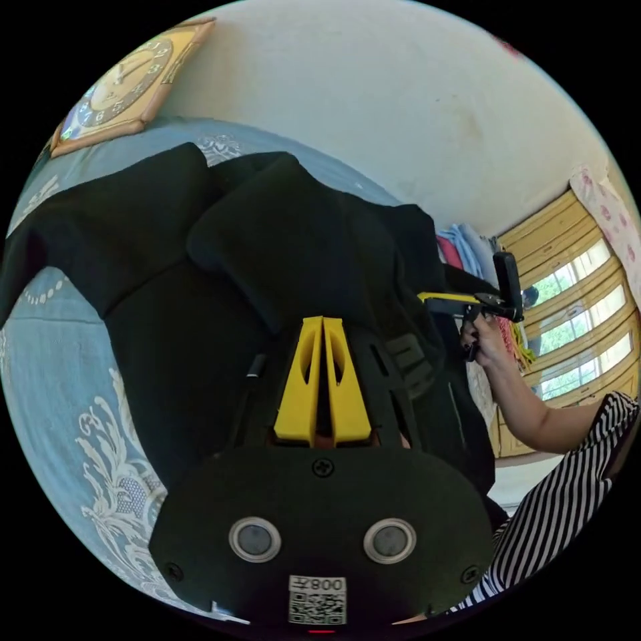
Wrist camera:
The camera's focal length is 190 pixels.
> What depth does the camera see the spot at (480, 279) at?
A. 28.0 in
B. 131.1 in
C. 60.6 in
A. 28.0 in
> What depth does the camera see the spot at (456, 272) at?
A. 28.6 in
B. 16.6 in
A. 28.6 in
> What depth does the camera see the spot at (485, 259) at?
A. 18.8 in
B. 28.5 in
B. 28.5 in
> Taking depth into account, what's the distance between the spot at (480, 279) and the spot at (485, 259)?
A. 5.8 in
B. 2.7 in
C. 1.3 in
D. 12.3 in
A. 5.8 in
